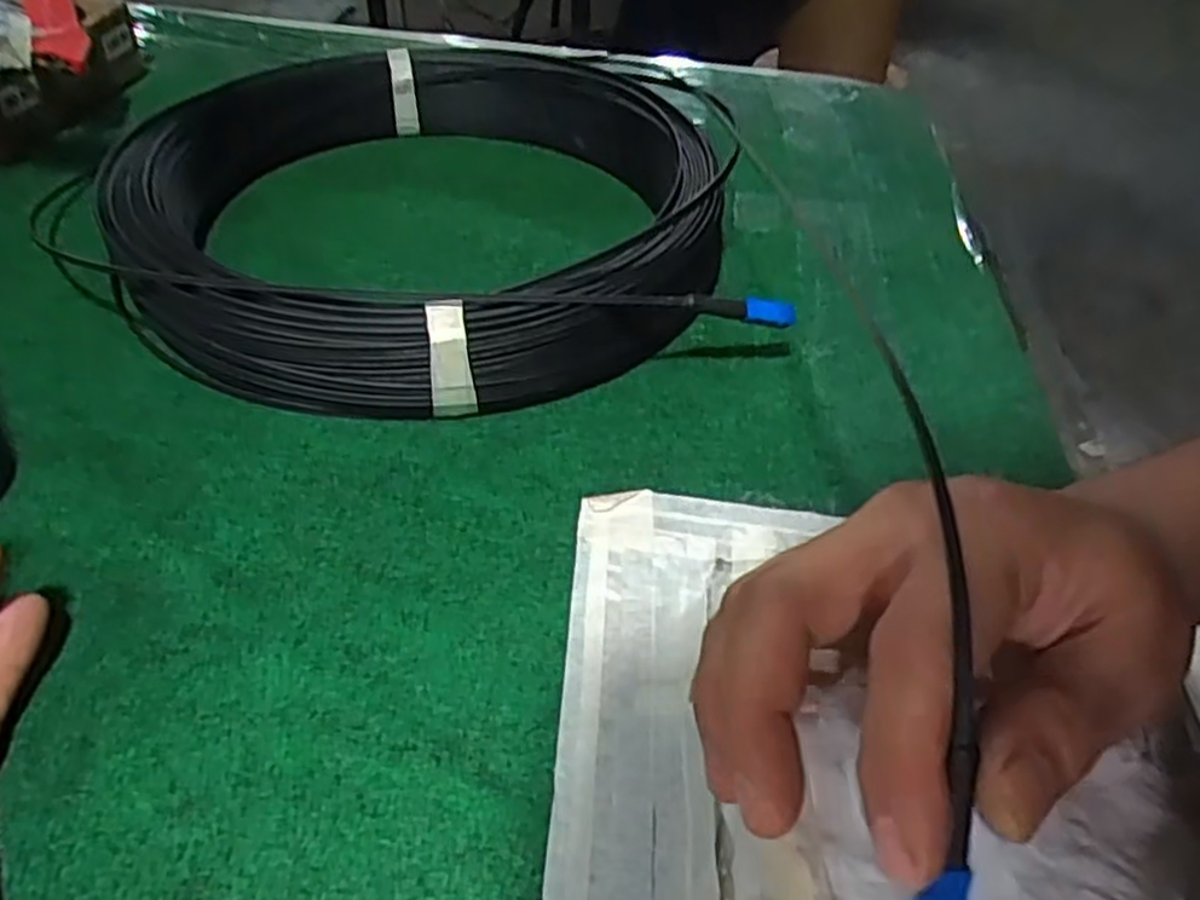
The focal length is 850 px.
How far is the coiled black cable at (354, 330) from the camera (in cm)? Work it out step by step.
Edge pixels: (34, 242), (739, 153)
Real size: about 37.0 cm
Apparent size = sqrt((739 - 34)^2 + (242 - 153)^2) = 711 px
Depth = focal length * real size / apparent size = 850 * 37.0 / 711 = 44.2 cm
